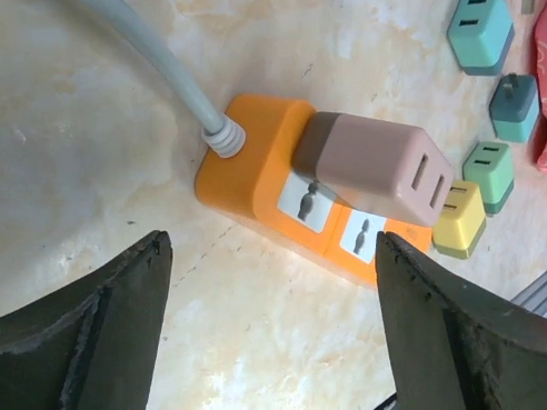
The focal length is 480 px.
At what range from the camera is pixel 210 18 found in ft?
0.573

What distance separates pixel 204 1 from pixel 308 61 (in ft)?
0.210

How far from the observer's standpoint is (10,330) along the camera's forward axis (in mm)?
75

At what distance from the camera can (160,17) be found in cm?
16.0

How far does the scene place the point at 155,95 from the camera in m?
0.165

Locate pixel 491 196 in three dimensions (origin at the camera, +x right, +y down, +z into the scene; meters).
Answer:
(0.171, -0.007, 0.375)

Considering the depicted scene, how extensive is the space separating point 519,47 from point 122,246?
1.334ft

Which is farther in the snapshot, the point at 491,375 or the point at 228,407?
the point at 228,407

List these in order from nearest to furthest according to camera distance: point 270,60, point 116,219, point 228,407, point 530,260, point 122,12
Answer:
1. point 122,12
2. point 116,219
3. point 270,60
4. point 228,407
5. point 530,260

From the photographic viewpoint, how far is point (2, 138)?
0.132 m

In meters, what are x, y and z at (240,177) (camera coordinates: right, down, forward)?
(-0.012, -0.010, 0.172)

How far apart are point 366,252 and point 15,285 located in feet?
0.497

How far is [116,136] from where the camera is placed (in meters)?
0.157

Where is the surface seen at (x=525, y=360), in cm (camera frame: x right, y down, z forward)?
(3.2, 2.0, 6.2)

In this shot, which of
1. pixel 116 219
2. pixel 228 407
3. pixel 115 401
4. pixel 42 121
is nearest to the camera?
pixel 115 401

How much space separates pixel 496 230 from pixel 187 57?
0.407m

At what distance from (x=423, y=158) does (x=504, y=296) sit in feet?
1.506

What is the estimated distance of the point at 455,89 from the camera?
343 mm

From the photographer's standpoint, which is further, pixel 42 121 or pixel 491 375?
pixel 42 121

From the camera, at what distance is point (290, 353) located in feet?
0.850

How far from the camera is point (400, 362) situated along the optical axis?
12.1 cm

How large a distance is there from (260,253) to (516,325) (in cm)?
15.1

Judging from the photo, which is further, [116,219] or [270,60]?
[270,60]
